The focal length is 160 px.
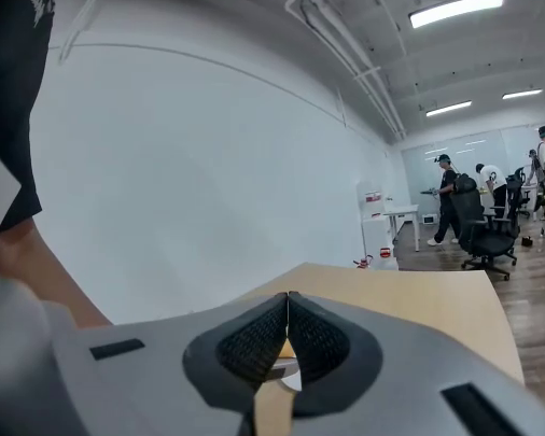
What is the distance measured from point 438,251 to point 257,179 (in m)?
2.897

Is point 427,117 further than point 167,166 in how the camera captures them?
Yes

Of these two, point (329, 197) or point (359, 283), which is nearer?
point (359, 283)

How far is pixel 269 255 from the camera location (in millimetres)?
901

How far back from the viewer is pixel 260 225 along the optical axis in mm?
874

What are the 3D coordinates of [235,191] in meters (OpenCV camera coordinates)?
(-0.185, -0.132, 0.794)

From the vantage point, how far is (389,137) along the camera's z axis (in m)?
3.433

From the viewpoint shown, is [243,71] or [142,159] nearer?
[142,159]

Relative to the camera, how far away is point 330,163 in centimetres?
138.7

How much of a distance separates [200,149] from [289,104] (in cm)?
82.3

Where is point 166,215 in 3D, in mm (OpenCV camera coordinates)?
(-421, -6, 594)

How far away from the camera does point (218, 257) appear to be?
2.357 ft

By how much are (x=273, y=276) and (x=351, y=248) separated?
1029mm

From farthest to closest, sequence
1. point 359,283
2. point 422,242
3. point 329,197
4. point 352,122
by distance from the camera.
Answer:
point 422,242, point 352,122, point 329,197, point 359,283

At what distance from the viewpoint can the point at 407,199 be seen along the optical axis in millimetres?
3482

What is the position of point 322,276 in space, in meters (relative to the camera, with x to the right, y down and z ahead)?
(0.261, 0.312, 0.811)

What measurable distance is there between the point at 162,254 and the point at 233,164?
1.710ft

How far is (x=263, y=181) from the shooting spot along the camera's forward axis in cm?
90.3

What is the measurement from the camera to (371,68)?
1240 millimetres

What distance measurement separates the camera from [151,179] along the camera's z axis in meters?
0.560

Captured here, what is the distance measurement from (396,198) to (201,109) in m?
4.419

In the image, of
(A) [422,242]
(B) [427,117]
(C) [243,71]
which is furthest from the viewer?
(B) [427,117]

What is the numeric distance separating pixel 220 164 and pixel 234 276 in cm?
54.0
